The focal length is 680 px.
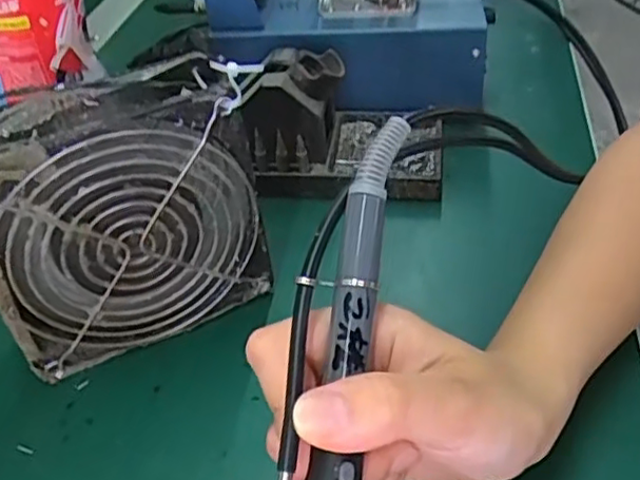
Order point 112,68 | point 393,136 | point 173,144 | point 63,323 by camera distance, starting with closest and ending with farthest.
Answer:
point 393,136 → point 173,144 → point 63,323 → point 112,68

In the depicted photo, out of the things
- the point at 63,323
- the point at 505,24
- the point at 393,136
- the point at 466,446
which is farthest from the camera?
the point at 505,24

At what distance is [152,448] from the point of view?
0.298 meters

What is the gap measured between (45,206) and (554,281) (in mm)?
211

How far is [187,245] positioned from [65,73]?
129 mm

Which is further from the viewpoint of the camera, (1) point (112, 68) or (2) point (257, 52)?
(1) point (112, 68)

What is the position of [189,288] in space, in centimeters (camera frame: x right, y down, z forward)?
(-6.2, 2.3, 32.9)

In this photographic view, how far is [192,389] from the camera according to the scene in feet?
1.049

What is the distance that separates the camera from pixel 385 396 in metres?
0.191

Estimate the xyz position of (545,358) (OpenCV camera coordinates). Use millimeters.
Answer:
(86, 45, 253)

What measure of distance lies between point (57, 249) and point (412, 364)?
0.158m

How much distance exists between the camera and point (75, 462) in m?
0.295

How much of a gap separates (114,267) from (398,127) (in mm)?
147

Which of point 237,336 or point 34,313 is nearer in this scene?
point 34,313

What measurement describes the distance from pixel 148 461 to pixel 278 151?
191mm

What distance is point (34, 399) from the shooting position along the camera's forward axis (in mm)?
322

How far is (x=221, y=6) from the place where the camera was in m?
0.429

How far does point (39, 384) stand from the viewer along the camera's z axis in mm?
325

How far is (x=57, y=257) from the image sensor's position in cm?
28.8

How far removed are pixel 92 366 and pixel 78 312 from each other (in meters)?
0.036

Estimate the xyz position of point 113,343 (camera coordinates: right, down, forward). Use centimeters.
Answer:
(-9.8, 4.9, 33.0)

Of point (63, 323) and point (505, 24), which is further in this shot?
point (505, 24)

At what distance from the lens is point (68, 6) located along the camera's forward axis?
35.1cm
